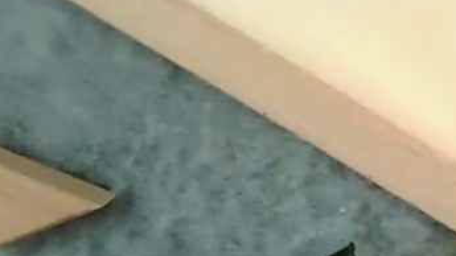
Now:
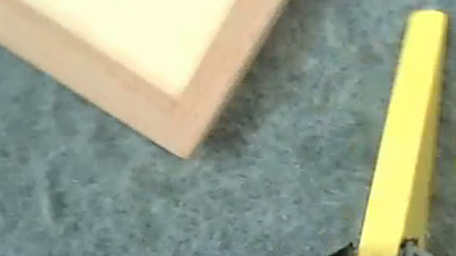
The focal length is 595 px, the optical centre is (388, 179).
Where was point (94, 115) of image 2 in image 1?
[358, 190]
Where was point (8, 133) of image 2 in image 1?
[243, 216]
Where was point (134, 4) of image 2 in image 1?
[429, 48]
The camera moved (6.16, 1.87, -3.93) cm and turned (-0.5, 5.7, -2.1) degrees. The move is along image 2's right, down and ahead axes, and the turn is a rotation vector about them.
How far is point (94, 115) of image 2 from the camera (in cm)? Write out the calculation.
In image 1: (358, 190)
Lens distortion: small
With the camera's turn undone = (358, 190) rotated by (0.5, -5.7, 2.1) degrees = (298, 183)
Parallax in x = 298 − 94 = 204 px
Pixels from centre = 298 − 388 = -90 px
Depth = (focal length × move right − pixels from centre × move ahead) ÷ parallax = (595 × 6.16 − (-90) × (-3.93)) ÷ 204 = (3665.2 − 353.7) ÷ 204 = 3311.5 ÷ 204 = 16.2 cm
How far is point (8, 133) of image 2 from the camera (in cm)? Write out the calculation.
In image 1: (243, 216)
Lens distortion: small
With the camera's turn undone = (243, 216) rotated by (0.5, -5.7, 2.1) degrees = (177, 205)
Parallax in x = 177 − 8 = 169 px
Pixels from centre = 177 − 388 = -211 px
Depth = (focal length × move right − pixels from centre × move ahead) ÷ parallax = (595 × 6.16 − (-211) × (-3.93)) ÷ 169 = (3665.2 − 829.23) ÷ 169 = 2835.97 ÷ 169 = 16.8 cm
